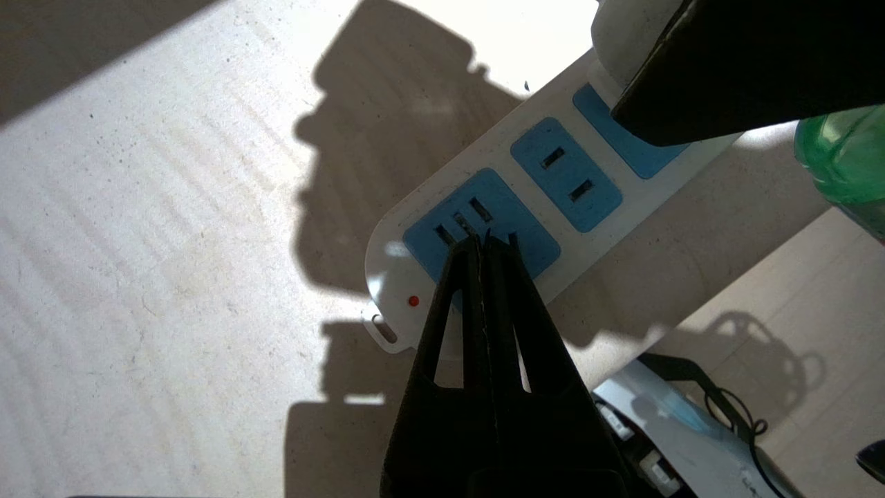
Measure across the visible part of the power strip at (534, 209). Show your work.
Physical size ≈ 5.3 cm
Edges: (478, 139), (584, 271)
Size in pixels = √((584 − 478)² + (271 − 139)²) = 169 px
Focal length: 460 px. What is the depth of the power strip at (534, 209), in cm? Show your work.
Depth = focal length × physical size / size in pixels = 460 × 5.3 / 169 = 14.4 cm
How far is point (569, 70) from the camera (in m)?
0.144
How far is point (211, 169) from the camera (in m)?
0.169
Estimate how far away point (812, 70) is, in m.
0.062
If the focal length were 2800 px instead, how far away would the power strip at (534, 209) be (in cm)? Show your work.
Depth = focal length × physical size / size in pixels = 2800 × 5.3 / 169 = 87.8 cm
